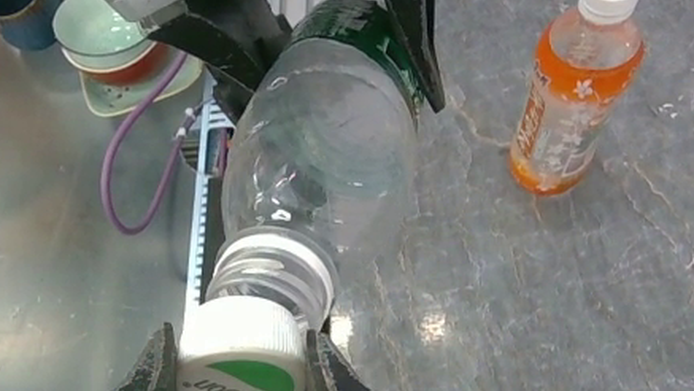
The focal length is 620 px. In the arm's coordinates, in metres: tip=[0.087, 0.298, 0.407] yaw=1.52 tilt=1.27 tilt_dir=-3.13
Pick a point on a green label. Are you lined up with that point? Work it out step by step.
Green label: pixel (351, 21)
Going straight down, the gripper lands at: (248, 348)
Gap right in the image ≈ 0.030 m
Gap up in the image ≈ 0.140 m
Image right, in the arm's axes = (cos(yaw), sin(yaw)) = (cos(1.52), sin(1.52)) = (0.051, 0.999)
Image up, in the arm's axes = (-sin(yaw), cos(yaw)) = (-0.999, 0.051)
Move = gap right × image right + gap up × image up = 0.030 × (0.051, 0.999) + 0.140 × (-0.999, 0.051) = (-0.138, 0.037) m
Goal = tip + move = (0.087, 0.298) + (-0.138, 0.037) = (-0.051, 0.335) m
Distance to move = √((-0.138)² + 0.037²) = 0.143 m
Lined up (within 0.02 m)? 0.143 ≥ 0.02, so no
